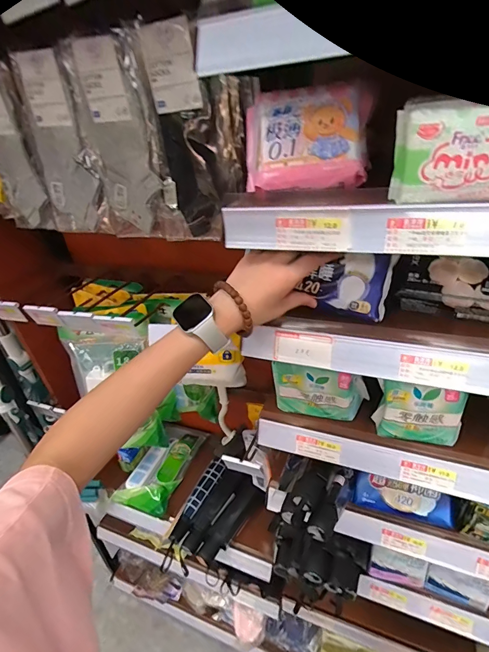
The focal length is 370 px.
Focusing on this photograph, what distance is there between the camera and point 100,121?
0.498 metres

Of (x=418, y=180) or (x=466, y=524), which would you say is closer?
(x=418, y=180)

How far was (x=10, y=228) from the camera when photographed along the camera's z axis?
0.856m

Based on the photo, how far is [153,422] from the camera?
0.782 meters

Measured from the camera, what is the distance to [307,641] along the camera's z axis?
1.029 meters

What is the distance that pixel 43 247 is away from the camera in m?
1.018

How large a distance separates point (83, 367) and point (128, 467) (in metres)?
0.453

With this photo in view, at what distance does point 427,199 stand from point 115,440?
36.6 centimetres

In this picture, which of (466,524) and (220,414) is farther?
(220,414)

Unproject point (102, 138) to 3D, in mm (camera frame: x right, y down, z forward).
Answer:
(-196, -261, 513)

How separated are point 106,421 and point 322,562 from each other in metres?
0.492

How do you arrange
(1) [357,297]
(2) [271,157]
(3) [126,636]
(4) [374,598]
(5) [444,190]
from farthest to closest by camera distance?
(3) [126,636], (4) [374,598], (1) [357,297], (2) [271,157], (5) [444,190]

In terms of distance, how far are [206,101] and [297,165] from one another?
181mm

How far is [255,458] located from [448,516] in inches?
13.88

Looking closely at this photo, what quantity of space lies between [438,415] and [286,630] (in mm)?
969

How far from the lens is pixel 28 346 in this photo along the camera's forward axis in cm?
94.6

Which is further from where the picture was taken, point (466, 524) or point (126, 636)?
point (126, 636)

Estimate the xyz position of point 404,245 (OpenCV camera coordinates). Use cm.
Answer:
(14.2, -7.1, 32.6)

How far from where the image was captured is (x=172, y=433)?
1199mm

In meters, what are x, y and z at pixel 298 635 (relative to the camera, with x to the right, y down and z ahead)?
(0.153, 0.873, 1.045)

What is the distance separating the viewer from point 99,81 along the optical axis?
18.11 inches

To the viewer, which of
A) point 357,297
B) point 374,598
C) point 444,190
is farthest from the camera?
point 374,598

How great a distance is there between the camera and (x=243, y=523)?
3.054 feet
